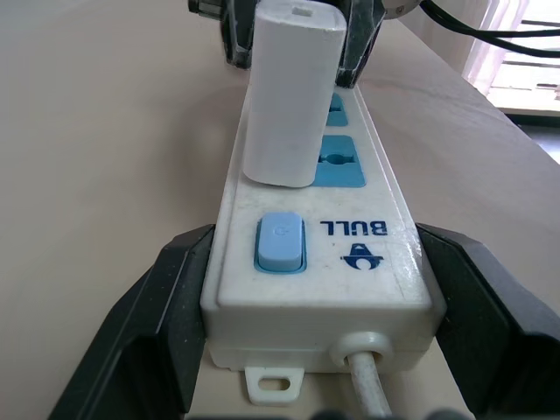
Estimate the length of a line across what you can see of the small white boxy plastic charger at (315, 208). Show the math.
True size ~ 5.9 cm
Endpoints: (224, 191), (415, 228)
Size in the image = sqrt((415 - 224)**2 + (228 - 191)**2) = 195 px
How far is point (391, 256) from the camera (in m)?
0.089
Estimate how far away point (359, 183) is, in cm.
11.3
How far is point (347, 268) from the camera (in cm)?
8.7
